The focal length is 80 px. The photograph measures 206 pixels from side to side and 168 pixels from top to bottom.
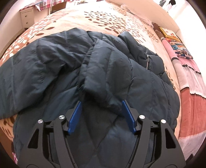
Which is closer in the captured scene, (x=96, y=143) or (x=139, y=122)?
(x=139, y=122)

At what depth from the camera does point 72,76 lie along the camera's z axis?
13.2cm

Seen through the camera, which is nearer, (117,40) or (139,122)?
(139,122)

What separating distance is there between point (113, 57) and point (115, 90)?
0.206 ft

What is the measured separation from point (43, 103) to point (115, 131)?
13.1 cm

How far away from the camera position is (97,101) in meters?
0.122

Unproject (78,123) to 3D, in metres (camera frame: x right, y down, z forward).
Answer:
(-0.035, 0.060, 0.103)

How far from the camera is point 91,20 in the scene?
292 millimetres

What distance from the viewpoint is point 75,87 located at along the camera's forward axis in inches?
4.94

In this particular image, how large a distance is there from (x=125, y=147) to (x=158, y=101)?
15.2 centimetres

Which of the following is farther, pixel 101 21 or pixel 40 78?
pixel 101 21

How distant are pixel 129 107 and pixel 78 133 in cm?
8.2

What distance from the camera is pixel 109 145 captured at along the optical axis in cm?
10.0

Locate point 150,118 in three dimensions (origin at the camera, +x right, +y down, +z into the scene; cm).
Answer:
(11.7, 8.6, 14.9)

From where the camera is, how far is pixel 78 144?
0.285 feet

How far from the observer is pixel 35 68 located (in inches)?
3.61

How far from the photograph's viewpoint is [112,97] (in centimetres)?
13.0
